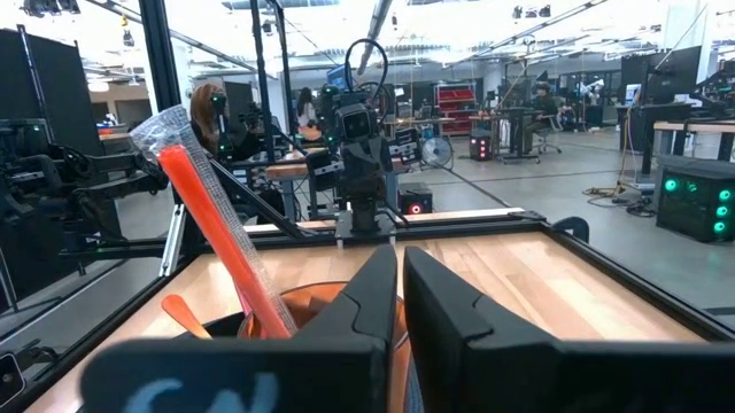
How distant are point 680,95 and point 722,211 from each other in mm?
1199

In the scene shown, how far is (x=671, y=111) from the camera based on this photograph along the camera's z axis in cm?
308.4

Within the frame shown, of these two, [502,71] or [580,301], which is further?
[502,71]

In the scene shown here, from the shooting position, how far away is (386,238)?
2.573 ft

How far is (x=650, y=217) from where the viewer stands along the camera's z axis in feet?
10.223

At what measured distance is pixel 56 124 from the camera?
2560 mm

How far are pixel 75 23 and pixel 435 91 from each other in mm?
4132

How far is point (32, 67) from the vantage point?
237.2 centimetres

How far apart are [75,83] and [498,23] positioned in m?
4.667

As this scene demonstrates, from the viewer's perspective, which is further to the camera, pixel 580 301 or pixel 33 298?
pixel 33 298

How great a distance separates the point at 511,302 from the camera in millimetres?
533

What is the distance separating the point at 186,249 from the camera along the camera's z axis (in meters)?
0.763

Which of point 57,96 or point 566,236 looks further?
point 57,96

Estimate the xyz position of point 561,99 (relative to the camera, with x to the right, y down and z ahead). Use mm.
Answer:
(2733, -1455, 5136)

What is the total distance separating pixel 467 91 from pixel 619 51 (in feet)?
6.616

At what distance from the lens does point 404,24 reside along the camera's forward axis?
473.4 cm

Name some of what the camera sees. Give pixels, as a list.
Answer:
- long red utensil (219, 246)

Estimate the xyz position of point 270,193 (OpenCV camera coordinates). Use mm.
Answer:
(-554, -58, 2158)
